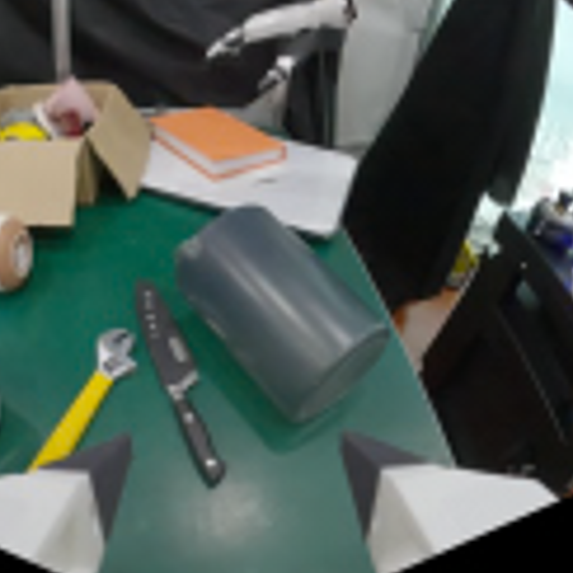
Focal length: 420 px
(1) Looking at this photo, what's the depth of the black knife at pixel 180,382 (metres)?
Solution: 0.385 meters.
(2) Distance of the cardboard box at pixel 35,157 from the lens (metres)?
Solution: 0.457 meters.
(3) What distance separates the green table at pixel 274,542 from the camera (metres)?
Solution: 0.297 meters.
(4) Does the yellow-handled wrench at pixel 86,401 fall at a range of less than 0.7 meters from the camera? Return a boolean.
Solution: True
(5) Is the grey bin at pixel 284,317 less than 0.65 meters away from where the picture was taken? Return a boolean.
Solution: True
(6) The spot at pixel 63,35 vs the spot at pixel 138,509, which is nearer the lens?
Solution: The spot at pixel 138,509.
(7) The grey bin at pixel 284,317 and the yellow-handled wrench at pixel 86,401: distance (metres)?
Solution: 0.203 meters.
